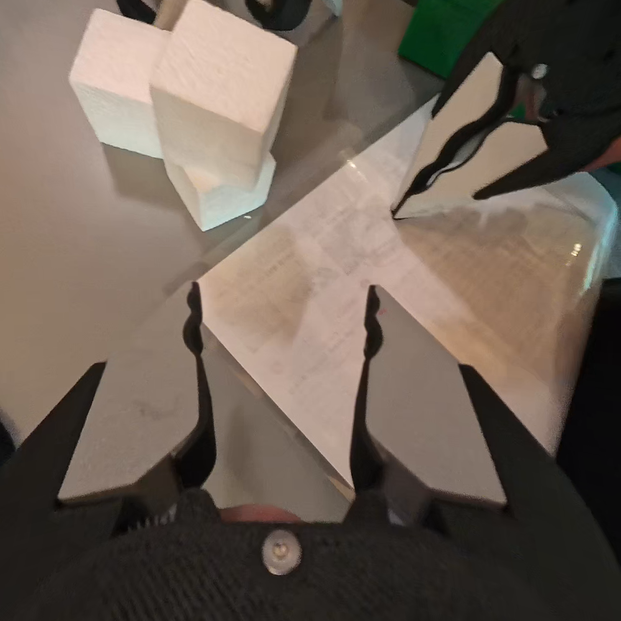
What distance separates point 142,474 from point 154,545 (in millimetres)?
16

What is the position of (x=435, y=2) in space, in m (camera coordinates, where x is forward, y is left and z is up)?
(0.254, -0.088, 0.221)

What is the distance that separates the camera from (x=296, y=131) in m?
0.26

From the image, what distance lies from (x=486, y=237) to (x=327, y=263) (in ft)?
0.43

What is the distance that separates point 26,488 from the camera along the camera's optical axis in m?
0.06

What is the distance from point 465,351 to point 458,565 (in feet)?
0.71

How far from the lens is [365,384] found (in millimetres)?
85

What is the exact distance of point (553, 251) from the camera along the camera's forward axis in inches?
11.34

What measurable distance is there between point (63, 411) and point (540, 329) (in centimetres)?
29.8

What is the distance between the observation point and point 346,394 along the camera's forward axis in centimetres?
22.3

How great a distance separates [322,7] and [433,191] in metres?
0.20

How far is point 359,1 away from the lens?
0.30 metres

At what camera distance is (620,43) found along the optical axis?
147 mm

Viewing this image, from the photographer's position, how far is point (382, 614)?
0.04 metres

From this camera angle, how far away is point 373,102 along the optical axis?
0.924 ft

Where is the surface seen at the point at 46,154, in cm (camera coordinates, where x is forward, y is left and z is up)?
(20.3, 16.9, 9.9)

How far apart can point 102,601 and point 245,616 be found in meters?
0.02

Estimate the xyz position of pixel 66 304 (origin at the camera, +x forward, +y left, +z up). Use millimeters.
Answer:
(190, 147, 3)
